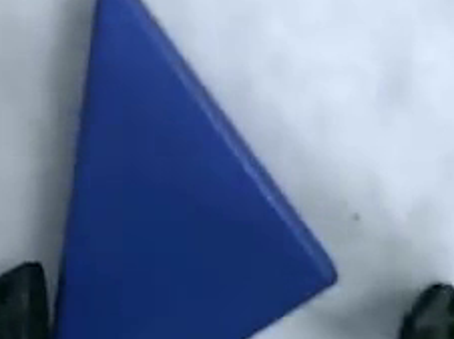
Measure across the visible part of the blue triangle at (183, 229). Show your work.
Real size: about 3.4 cm
Edge pixels: (68, 214), (319, 247)
Size in the image = sqrt((319 - 68)^2 + (247 - 214)^2) = 253 px
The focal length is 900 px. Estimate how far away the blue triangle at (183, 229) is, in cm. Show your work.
Depth = focal length * real size / size in the image = 900 * 3.4 / 253 = 12.1 cm
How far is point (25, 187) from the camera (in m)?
0.13
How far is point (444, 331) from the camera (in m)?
0.11
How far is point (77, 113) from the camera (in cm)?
12.5
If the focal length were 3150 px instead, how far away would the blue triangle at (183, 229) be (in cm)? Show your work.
Depth = focal length * real size / size in the image = 3150 * 3.4 / 253 = 42.3 cm
